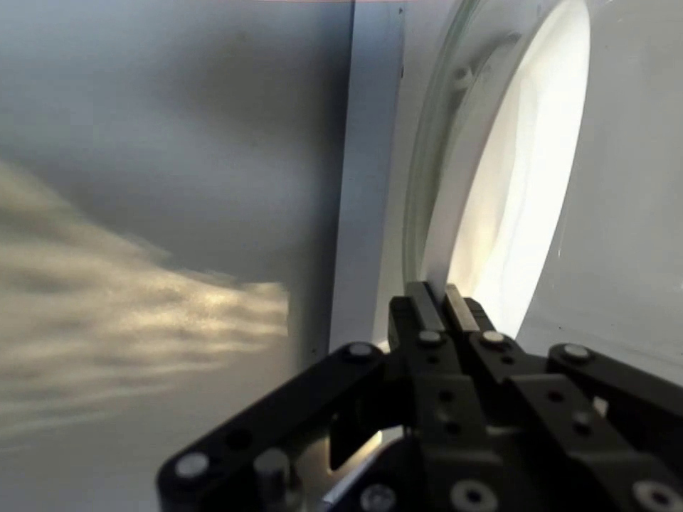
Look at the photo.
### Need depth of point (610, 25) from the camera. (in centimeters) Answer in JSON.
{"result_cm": 38.4}

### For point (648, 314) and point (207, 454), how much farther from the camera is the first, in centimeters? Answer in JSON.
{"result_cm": 32.5}

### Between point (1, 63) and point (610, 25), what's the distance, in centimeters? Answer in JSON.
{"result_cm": 41.5}

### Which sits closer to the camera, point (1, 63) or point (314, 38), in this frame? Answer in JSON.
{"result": "point (1, 63)"}

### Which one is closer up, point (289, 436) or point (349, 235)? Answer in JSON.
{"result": "point (289, 436)"}

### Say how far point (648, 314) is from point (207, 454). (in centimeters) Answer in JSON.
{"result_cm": 42.9}

